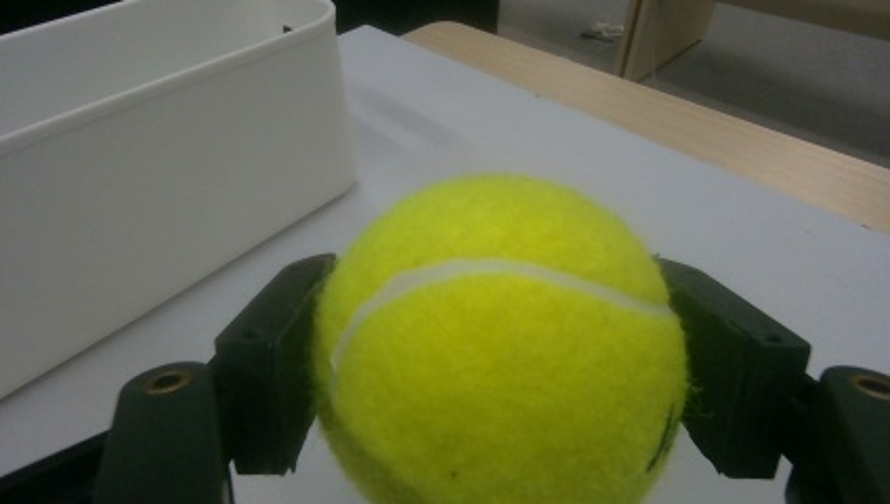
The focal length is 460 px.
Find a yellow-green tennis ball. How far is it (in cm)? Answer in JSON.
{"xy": [498, 362], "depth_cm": 4.9}
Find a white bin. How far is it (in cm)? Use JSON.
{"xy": [177, 145], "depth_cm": 17.3}
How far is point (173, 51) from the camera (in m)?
0.233
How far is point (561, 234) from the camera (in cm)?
5.5
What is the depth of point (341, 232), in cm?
23.9
